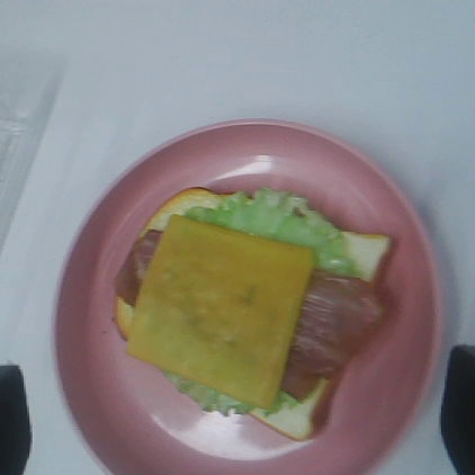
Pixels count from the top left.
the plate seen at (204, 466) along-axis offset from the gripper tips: 13.8 cm
